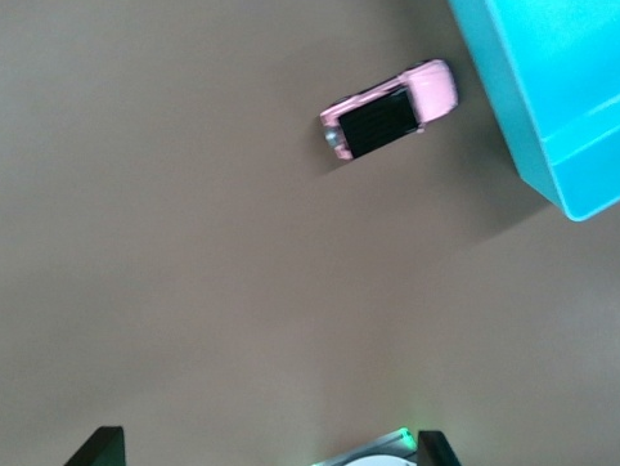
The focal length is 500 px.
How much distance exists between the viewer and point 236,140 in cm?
48.9

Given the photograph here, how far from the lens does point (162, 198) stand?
50.0cm

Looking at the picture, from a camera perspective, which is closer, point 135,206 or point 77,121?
point 77,121

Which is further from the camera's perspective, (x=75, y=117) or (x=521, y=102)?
(x=75, y=117)

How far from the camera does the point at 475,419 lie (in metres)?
0.65

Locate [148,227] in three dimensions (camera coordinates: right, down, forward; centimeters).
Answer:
(-16.5, -0.6, 50.9)

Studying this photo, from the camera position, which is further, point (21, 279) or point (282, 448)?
point (282, 448)

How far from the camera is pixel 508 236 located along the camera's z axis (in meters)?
0.56

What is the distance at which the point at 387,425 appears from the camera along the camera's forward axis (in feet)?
2.10

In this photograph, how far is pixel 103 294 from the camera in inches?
20.80

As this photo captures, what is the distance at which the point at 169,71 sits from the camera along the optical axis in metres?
0.46

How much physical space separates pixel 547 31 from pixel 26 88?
19.19 inches

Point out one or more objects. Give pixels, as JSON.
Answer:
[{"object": "bin", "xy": [537, 102]}]

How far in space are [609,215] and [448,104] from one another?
245 millimetres

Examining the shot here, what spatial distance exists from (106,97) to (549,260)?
50.6 cm

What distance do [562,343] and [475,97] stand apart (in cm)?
33.8

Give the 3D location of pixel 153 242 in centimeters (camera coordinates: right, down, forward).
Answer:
(-16.2, 1.0, 51.5)

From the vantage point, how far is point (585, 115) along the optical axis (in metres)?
0.52
